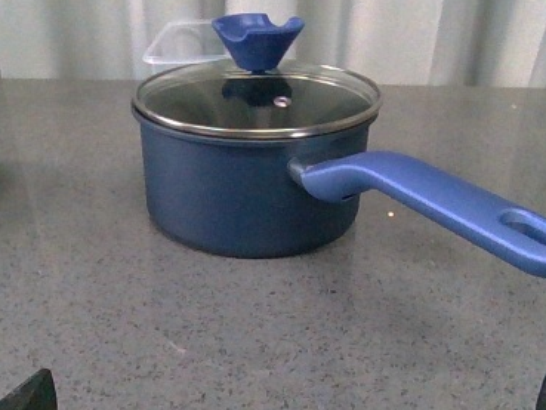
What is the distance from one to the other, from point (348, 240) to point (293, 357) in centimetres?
13.3

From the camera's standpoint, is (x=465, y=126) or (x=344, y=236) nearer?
(x=344, y=236)

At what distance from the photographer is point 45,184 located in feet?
1.60

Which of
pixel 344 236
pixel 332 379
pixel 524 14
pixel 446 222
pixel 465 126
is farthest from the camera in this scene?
pixel 524 14

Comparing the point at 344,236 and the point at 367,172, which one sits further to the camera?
the point at 344,236

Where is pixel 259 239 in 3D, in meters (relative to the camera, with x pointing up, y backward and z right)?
(-0.022, -0.381, -0.009)

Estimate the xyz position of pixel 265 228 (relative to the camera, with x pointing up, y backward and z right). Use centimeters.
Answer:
(-1.6, -37.7, -0.5)

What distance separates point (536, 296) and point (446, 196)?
14.7cm

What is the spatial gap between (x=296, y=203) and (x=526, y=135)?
1.216 feet

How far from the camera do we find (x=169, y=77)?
43.6cm

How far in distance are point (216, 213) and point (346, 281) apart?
93 mm

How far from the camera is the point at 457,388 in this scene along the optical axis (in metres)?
0.29

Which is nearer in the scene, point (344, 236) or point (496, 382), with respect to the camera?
point (496, 382)

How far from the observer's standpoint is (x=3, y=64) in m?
0.78

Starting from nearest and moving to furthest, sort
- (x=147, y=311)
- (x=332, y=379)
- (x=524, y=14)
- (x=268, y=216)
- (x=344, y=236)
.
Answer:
(x=332, y=379) < (x=147, y=311) < (x=268, y=216) < (x=344, y=236) < (x=524, y=14)

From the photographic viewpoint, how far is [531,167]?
0.55 meters

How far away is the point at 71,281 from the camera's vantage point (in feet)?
1.18

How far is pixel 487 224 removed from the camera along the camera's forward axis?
0.787 feet

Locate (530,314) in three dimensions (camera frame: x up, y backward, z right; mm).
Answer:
(-64, -348, 150)

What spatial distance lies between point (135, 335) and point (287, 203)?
0.403 ft

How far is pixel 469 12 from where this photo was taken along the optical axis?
0.78 meters

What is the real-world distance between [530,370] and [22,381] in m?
0.26

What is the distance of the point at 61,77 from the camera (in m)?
0.80
